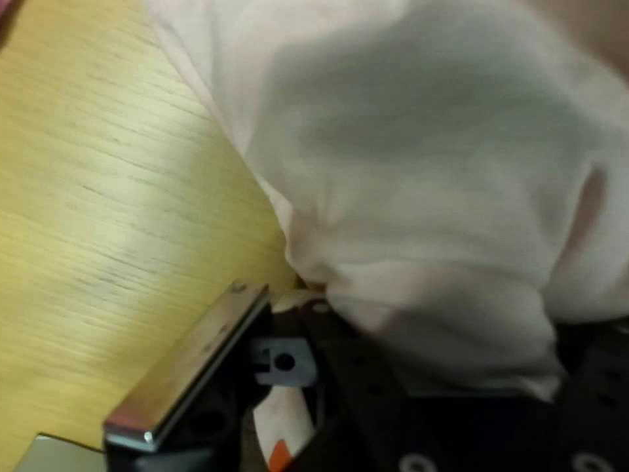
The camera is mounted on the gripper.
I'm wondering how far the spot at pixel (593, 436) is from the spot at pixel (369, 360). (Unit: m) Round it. 0.04
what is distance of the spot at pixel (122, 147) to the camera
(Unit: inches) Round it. 8
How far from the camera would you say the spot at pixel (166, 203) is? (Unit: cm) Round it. 21
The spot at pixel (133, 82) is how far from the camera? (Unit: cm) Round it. 19
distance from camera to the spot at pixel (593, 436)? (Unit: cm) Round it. 8
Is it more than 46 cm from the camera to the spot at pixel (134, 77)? no
